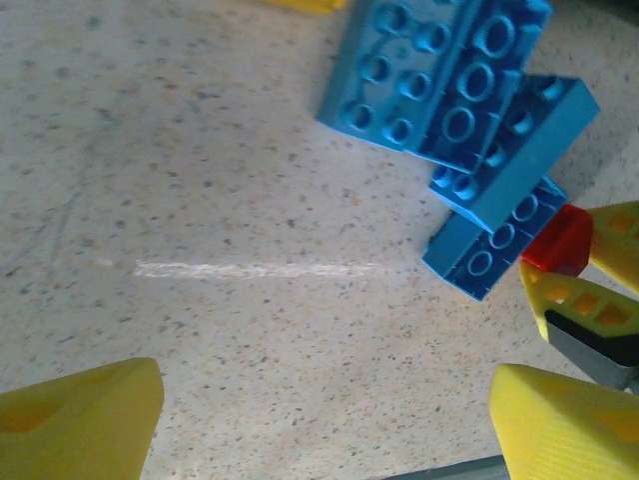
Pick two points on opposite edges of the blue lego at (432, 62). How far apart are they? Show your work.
True size ≈ 6.6 cm
Endpoints: (345, 33), (514, 90)
Size in pixels = √((514 − 345)² + (90 − 33)²) = 178 px
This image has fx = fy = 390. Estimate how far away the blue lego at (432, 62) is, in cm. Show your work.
Distance from the camera = focal length × true size / size in pixels = 390 × 6.6 / 178 = 14.5 cm
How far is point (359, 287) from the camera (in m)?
0.195
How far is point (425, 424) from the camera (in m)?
0.262
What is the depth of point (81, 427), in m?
0.065
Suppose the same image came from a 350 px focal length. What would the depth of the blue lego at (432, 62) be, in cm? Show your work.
Distance from the camera = focal length × true size / size in pixels = 350 × 6.6 / 178 = 13.0 cm
